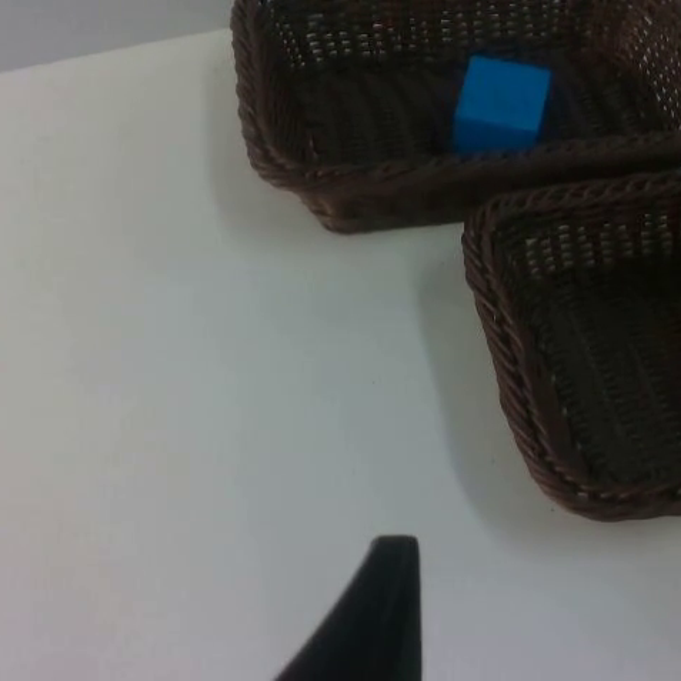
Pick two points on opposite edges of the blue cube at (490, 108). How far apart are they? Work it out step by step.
Real size ≈ 4.8 cm
Edge pixels: (459, 102), (542, 118)
Apparent size = √((542 - 459)² + (118 - 102)²) = 85 px
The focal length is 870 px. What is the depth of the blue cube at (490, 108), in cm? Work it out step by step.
Depth = focal length · real size / apparent size = 870 · 4.8 / 85 = 49.1 cm
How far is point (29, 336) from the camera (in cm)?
48.1
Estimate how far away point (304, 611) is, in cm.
39.9
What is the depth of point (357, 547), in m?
0.417
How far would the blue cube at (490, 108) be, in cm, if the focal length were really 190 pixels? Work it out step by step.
Depth = focal length · real size / apparent size = 190 · 4.8 / 85 = 10.7 cm
